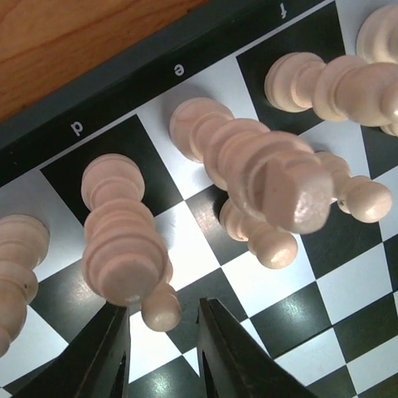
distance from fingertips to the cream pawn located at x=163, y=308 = 2.1 cm.
